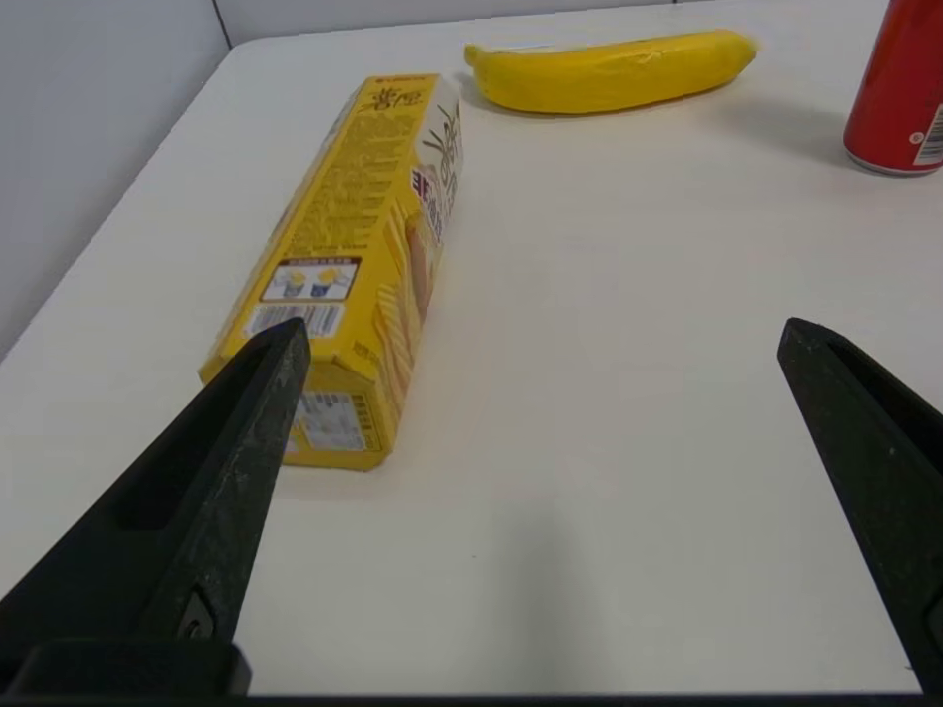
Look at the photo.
**Question:** Grasp planning: width of the banana seen at column 612, row 71?
a: 2.6 in
b: 4.0 in
c: 1.6 in
**Answer:** c

**Question:** how far away is the banana seen at column 612, row 71 from the camera in this shot
a: 34.3 in
b: 74.0 in
c: 15.9 in
**Answer:** c

**Question:** Whats the length of the banana seen at column 612, row 71
a: 7.1 in
b: 14.4 in
**Answer:** a

